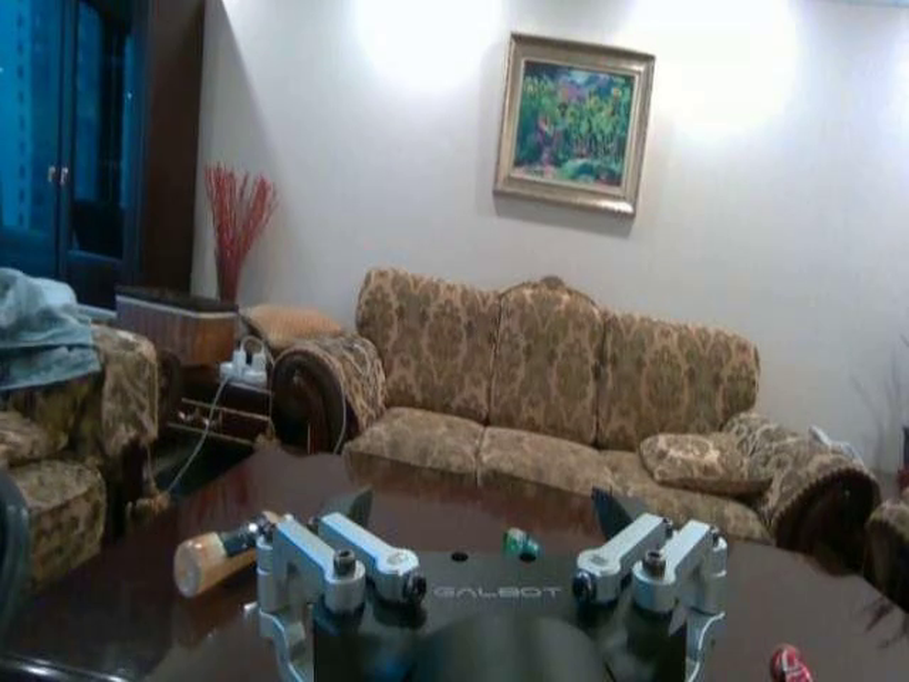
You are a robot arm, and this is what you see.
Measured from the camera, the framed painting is two hundred fifty-six centimetres away.
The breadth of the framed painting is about seventy-eight centimetres.
